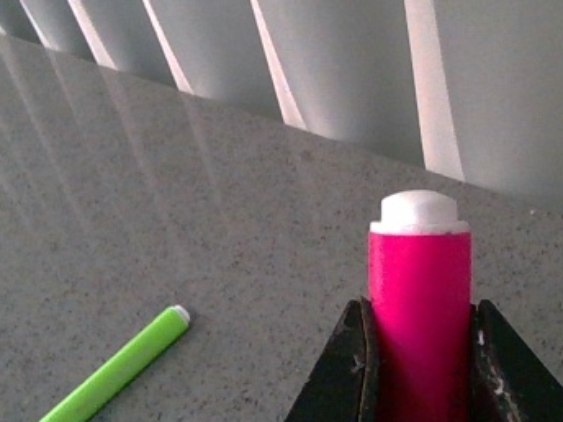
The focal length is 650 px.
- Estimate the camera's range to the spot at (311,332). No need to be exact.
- 36 cm, roughly.
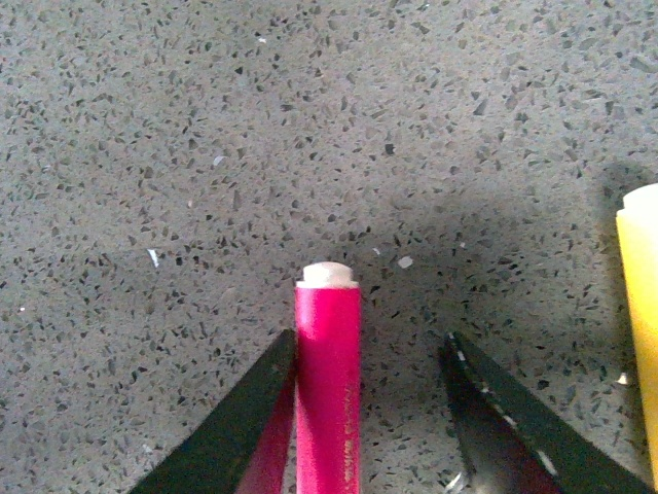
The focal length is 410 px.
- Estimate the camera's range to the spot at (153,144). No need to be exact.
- 12 cm, roughly.
